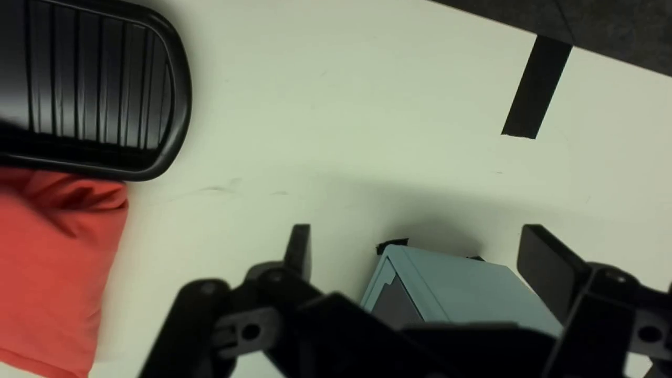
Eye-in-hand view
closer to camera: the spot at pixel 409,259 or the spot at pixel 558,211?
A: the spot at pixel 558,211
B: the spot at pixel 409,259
B
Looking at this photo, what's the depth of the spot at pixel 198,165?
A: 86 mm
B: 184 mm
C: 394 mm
C
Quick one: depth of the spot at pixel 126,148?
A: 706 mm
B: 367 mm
B
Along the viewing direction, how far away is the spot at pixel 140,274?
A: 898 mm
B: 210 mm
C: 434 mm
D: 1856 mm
C
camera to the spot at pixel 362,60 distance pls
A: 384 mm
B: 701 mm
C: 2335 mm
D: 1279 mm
A
